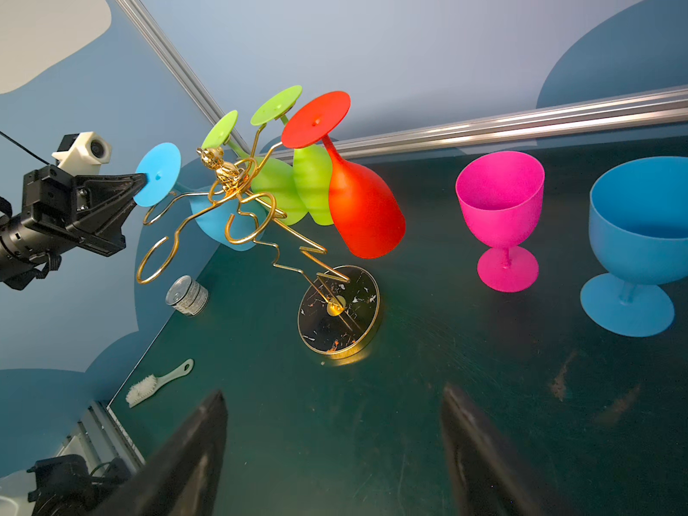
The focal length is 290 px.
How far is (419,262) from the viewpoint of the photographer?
50.6 centimetres

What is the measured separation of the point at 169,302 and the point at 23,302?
0.272m

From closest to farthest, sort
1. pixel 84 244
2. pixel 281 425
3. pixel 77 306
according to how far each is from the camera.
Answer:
pixel 84 244, pixel 281 425, pixel 77 306

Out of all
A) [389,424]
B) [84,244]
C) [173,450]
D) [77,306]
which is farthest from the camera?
[77,306]

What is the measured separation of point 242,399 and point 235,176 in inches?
14.90

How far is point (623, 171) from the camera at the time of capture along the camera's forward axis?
10.69 inches

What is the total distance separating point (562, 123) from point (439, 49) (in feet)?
0.719

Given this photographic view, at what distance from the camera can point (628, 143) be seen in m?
0.459

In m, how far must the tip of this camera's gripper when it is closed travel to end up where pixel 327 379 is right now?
0.387

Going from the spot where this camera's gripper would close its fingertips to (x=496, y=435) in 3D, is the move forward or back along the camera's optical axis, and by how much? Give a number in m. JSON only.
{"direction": "back", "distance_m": 0.020}

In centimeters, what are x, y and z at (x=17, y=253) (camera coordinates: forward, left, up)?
(29.6, 35.7, 0.4)

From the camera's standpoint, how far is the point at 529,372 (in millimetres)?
358

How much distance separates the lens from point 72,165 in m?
0.325

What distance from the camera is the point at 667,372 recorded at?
12.26 inches

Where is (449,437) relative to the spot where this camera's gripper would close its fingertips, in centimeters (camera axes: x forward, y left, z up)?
(0.0, -4.0, -0.9)

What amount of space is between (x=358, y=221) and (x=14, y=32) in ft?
2.526

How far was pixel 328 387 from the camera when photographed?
0.452 meters

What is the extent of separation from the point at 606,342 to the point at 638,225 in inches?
4.97

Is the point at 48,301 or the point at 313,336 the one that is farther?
the point at 48,301

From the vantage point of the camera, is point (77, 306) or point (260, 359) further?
point (77, 306)

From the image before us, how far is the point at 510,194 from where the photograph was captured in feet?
1.182

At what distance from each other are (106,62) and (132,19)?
0.123 meters

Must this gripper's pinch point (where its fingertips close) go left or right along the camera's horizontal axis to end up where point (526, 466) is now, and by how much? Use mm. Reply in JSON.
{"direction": "right", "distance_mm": 47}

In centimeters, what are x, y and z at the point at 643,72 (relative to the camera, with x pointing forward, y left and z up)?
(40.4, -40.8, 23.7)

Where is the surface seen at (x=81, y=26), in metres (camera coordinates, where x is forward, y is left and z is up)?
(0.569, 0.579, 0.474)

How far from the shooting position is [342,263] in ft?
1.895

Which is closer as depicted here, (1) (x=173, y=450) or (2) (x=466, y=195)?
(1) (x=173, y=450)
